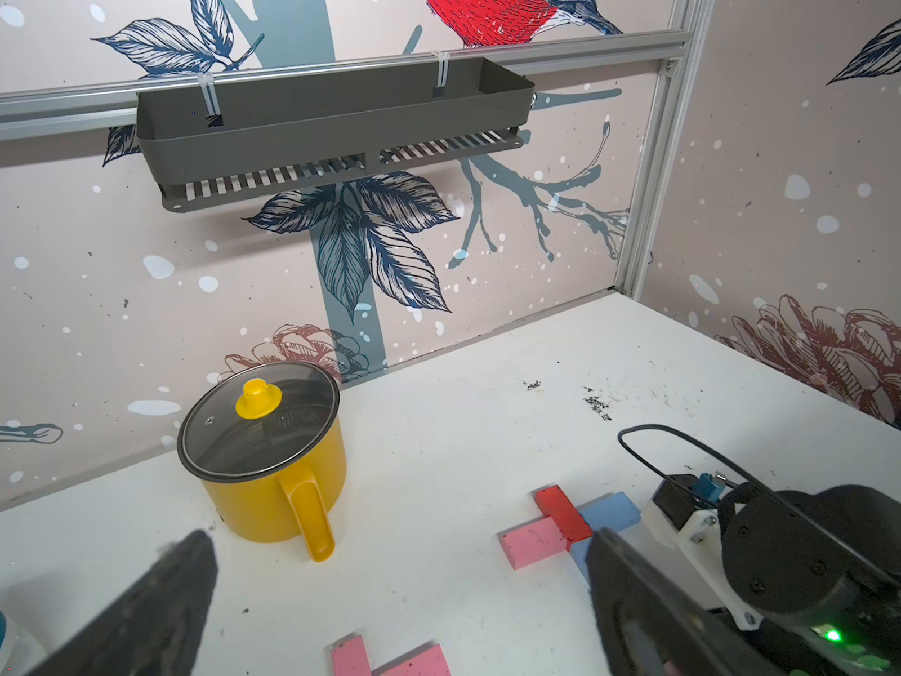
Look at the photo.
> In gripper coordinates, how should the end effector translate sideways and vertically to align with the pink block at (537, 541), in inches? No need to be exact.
Go 6 inches right and 11 inches down.
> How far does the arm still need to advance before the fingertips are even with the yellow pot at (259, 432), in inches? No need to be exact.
9 inches in the pointing direction.
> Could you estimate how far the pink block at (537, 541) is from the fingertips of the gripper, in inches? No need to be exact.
14 inches away.
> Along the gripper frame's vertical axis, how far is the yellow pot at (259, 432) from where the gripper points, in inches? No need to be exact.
Move 7 inches down.
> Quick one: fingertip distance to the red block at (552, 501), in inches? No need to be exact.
The gap is 15 inches.
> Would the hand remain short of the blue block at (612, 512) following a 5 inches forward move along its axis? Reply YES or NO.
YES
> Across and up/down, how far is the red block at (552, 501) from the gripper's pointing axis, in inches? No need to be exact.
Move 7 inches right and 10 inches down.
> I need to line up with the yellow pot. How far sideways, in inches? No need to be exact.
6 inches left, roughly.
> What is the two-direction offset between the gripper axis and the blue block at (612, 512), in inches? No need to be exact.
Shift 9 inches right and 10 inches down.
